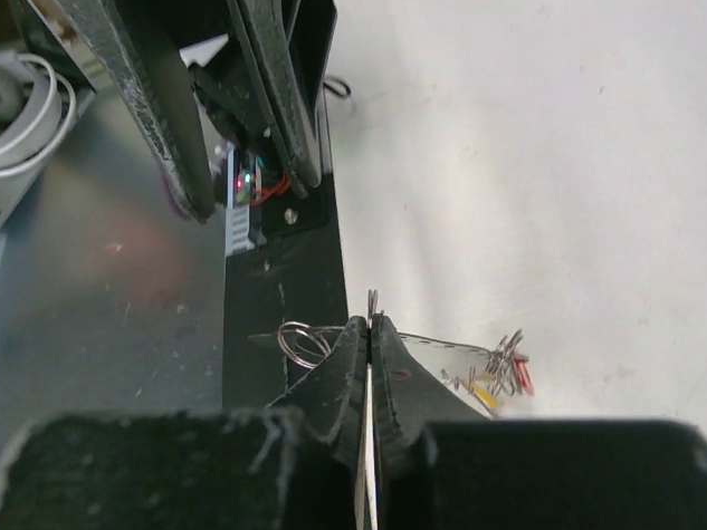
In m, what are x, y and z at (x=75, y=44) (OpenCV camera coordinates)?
(-0.380, -0.303, 0.673)

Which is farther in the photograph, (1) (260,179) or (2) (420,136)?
(1) (260,179)

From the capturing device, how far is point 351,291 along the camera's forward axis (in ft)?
1.448

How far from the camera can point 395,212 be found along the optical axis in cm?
46.1

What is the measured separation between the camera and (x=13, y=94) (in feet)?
2.317

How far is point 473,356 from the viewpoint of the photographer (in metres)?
0.379

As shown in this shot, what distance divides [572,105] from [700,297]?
0.690ft

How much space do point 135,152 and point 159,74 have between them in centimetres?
54.9

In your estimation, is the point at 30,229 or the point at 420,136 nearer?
the point at 420,136

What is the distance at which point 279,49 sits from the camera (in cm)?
13.8

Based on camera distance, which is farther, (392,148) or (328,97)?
(328,97)

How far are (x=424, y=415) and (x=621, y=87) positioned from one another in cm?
47.3

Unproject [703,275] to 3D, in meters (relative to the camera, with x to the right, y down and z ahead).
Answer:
(0.262, 0.007, 0.346)

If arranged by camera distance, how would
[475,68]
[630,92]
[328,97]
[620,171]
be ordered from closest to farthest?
1. [620,171]
2. [630,92]
3. [475,68]
4. [328,97]

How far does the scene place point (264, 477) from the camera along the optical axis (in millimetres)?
31

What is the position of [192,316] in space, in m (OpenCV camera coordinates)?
(-0.161, 0.052, 0.491)

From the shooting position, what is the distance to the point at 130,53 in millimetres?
135

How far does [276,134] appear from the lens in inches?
5.58

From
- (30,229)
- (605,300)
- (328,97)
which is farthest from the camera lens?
(30,229)

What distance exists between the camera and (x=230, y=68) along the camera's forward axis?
0.424 m

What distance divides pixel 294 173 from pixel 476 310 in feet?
0.928

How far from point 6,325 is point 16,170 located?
0.209 metres

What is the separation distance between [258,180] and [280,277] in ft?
0.420
